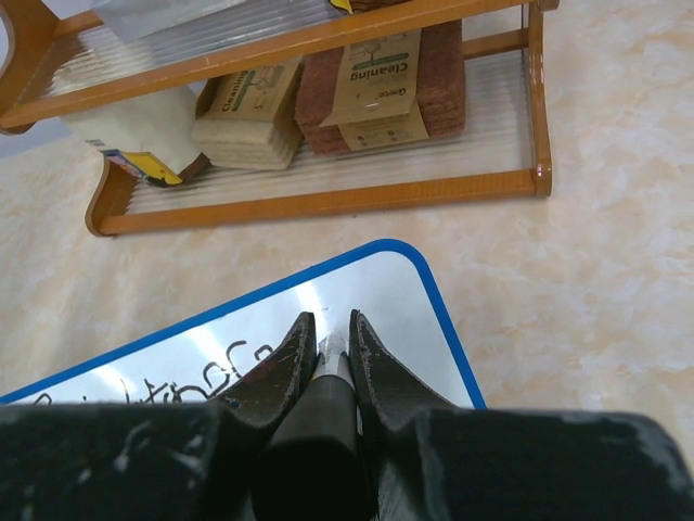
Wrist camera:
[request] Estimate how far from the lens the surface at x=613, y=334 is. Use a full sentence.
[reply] From where the picture was taken, the surface at x=613, y=334 is about 11.3 in away.
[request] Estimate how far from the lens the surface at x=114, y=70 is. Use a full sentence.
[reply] From where the picture was taken, the surface at x=114, y=70 is about 14.8 in away.
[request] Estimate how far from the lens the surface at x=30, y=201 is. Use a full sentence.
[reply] From where the picture was taken, the surface at x=30, y=201 is about 24.4 in away.
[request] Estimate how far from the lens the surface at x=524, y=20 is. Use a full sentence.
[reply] From where the picture was taken, the surface at x=524, y=20 is about 15.8 in away.
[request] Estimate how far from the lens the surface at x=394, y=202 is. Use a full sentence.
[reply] From where the picture was taken, the surface at x=394, y=202 is about 14.6 in away.
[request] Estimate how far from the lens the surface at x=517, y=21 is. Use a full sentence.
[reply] From where the picture was taken, the surface at x=517, y=21 is about 17.4 in away.
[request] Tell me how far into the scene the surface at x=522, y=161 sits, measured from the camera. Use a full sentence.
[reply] The distance between the camera and the surface at x=522, y=161 comes out to 14.5 in.
